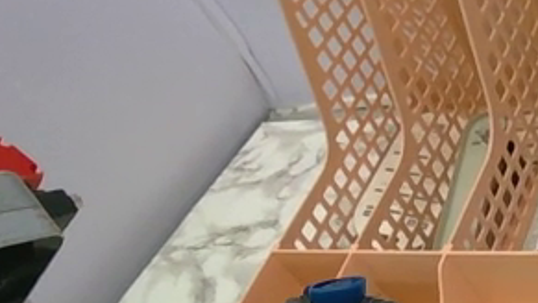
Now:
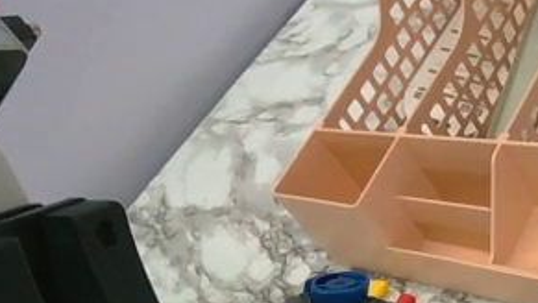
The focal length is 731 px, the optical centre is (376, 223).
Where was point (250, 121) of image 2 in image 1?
[208, 246]
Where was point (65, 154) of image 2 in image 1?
hidden
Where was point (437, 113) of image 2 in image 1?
[385, 229]
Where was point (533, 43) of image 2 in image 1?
[468, 160]
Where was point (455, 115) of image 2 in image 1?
[403, 230]
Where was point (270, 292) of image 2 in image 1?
out of view
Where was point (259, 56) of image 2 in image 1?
[214, 184]
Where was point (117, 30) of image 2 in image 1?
[76, 167]
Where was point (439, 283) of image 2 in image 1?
out of view
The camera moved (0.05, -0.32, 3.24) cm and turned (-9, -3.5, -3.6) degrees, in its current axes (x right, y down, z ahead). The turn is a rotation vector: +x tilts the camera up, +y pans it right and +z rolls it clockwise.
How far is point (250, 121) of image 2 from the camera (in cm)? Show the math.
Match in image 1: (208, 246)
Lens distortion: small
Corrected for the turn = (208, 246) rotated by (9, 3.5, 3.6) degrees = (256, 122)
Disparity in x = 256 - 250 = 6 px, too small to triangulate
Estimated depth ≈ 77.7 cm
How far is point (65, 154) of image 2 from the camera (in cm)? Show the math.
Match in image 1: hidden, so can't triangulate
Estimated depth ≈ 76.0 cm
